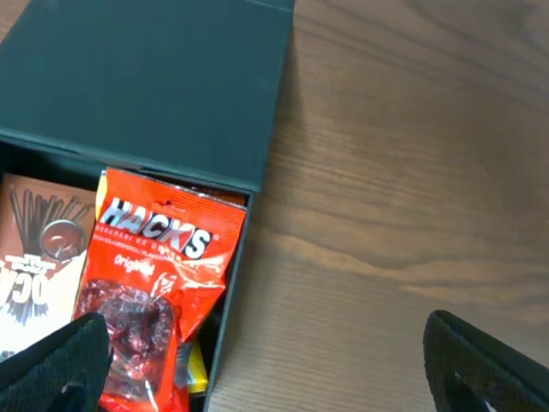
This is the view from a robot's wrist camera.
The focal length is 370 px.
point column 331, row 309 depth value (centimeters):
33.1
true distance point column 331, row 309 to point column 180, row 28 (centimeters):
26.7
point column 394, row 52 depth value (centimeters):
33.8
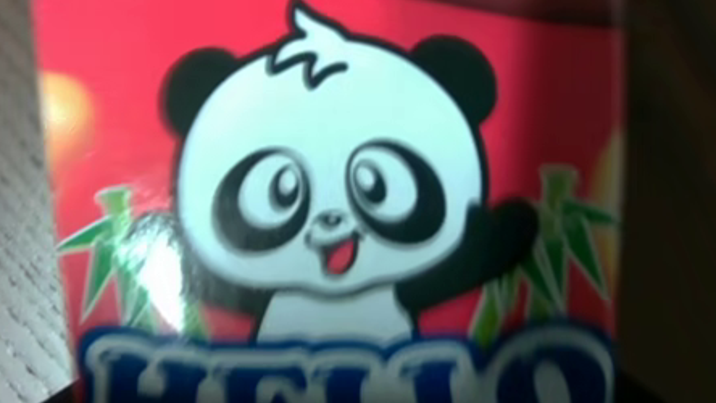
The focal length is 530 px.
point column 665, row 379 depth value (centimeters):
10.5
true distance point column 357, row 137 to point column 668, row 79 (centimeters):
7.0
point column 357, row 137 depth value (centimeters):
5.5
